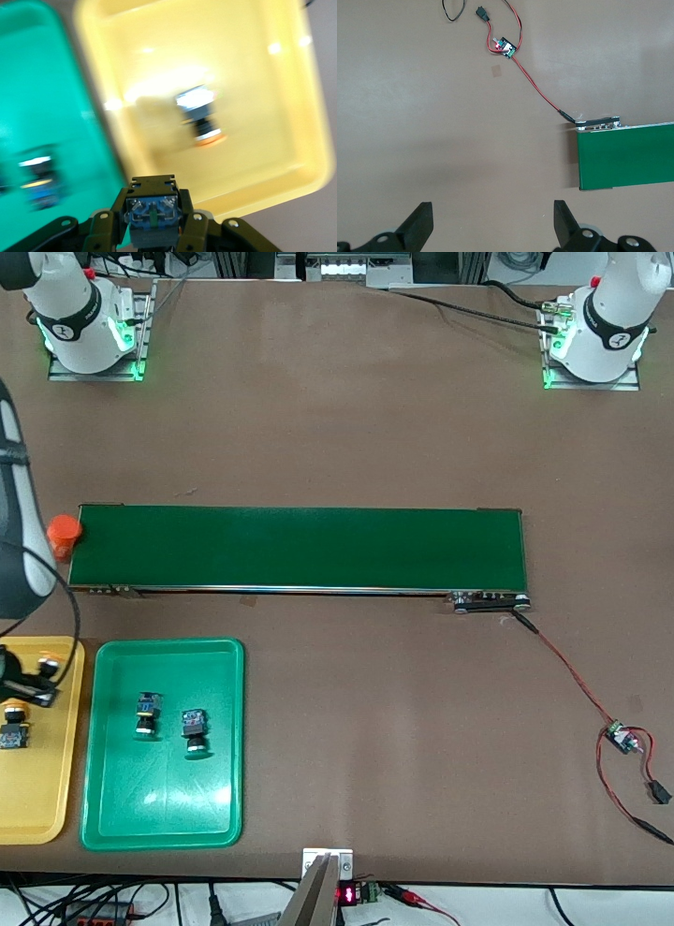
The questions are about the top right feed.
**Question:** Is the point at 583,232 nearer the camera than the small circuit board near 504,46, or is it the reverse?
**Answer:** The point at 583,232

**Question:** Is the long dark-green conveyor belt near 627,155 nearer the camera than the point at 443,147, or is it the reverse?
**Answer:** The long dark-green conveyor belt near 627,155

**Question:** Is the point at 623,165 nearer the camera than the point at 444,213, or is it the reverse?
**Answer:** The point at 623,165

**Question:** Where along the depth axis is the point at 527,23, counting from the camera?
**Answer:** 21.1 inches

